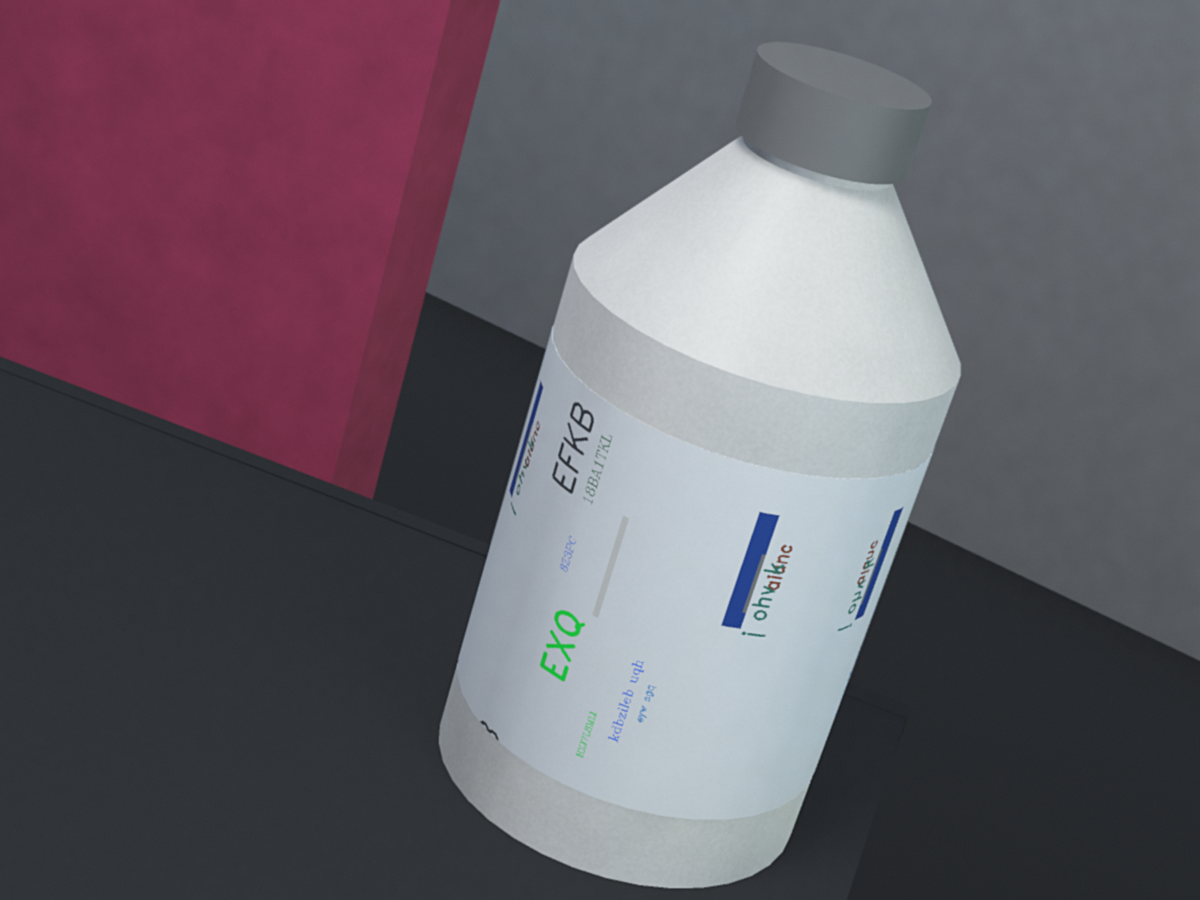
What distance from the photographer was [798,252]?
35.6 cm

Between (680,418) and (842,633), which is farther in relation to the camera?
(842,633)

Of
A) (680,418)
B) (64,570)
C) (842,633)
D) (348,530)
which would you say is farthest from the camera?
(348,530)

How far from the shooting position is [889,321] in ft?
1.183

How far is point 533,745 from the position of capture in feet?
1.267

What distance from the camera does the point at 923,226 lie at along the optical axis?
11.921 ft

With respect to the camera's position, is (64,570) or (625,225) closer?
(625,225)

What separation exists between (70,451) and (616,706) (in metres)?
0.160

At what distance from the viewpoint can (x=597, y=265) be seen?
1.214 ft

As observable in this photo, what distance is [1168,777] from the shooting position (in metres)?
3.210

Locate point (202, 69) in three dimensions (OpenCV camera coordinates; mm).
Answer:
(-298, -285, 1667)

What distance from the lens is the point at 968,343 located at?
11.966 ft

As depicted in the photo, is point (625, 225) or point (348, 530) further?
point (348, 530)

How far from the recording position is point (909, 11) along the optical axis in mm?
3554

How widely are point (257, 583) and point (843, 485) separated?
0.462ft

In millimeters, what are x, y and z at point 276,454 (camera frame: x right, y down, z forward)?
(-256, 4, 1758)

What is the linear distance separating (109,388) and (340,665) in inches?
55.13

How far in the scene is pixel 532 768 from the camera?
387 millimetres

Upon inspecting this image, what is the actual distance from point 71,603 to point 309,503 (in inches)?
2.94

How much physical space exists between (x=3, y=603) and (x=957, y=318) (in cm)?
331.3

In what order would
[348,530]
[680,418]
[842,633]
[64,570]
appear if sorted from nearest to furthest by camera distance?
[680,418], [842,633], [64,570], [348,530]

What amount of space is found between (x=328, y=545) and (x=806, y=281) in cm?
15.4

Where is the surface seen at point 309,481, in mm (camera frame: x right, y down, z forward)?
(-65, 7, 494)
